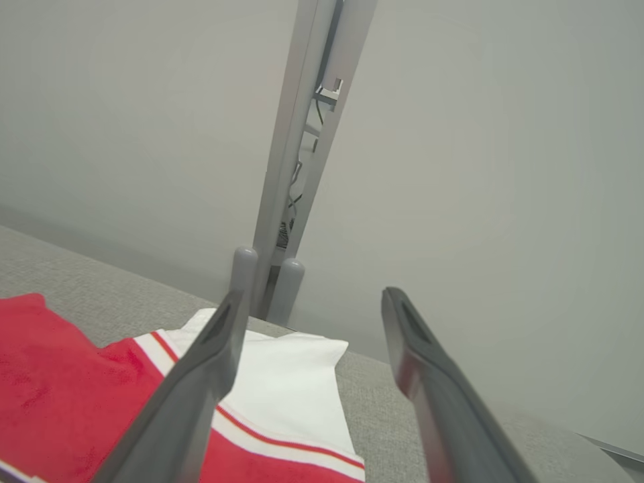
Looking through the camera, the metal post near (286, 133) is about 16 in away.
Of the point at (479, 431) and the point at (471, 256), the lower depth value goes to the point at (479, 431).
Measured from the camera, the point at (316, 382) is 10 in away.
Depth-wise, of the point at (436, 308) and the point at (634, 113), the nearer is the point at (634, 113).
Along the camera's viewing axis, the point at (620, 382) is 22 in out.
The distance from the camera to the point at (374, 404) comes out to 10 in.
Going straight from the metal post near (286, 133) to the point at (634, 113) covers 15 in.
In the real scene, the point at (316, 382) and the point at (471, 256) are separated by 12 in, point to point.
